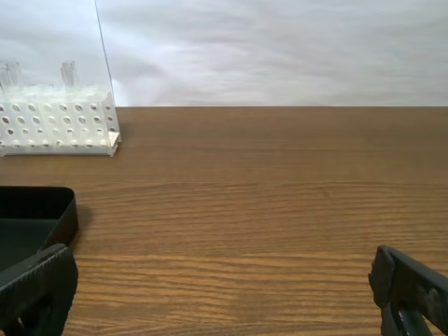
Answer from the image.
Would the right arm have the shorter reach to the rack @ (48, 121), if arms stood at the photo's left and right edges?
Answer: no
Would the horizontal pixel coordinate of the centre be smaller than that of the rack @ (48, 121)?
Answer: no
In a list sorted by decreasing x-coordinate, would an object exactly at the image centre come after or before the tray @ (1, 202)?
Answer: before
